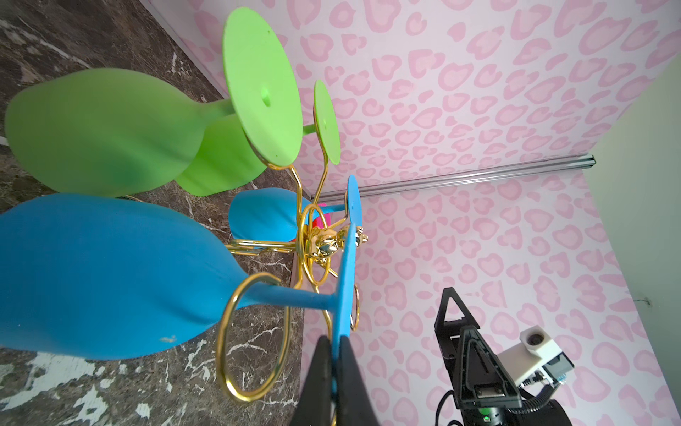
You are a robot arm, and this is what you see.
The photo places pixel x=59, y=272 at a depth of 10.2 cm.
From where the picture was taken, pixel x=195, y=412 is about 40.5 cm away.
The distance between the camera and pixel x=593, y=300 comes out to 66.6 cm.
